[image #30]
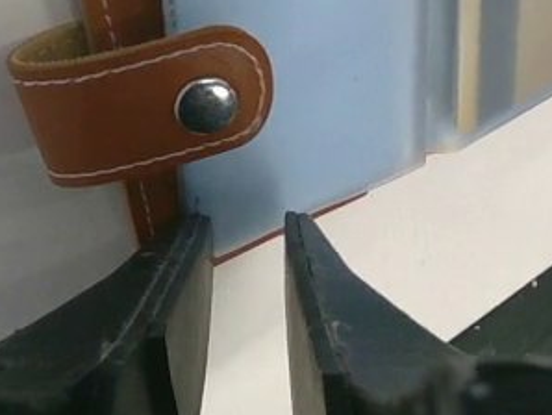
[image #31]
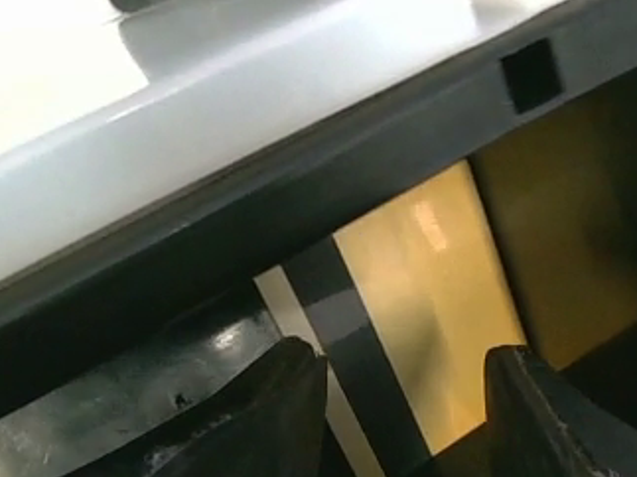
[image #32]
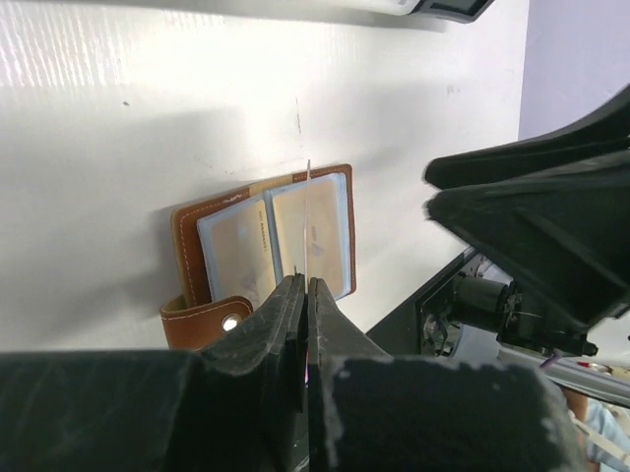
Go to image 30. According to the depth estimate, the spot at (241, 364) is 191 millimetres from the camera.
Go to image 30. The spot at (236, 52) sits 104 millimetres from the camera.
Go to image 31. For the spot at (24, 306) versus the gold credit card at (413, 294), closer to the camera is the spot at (24, 306).
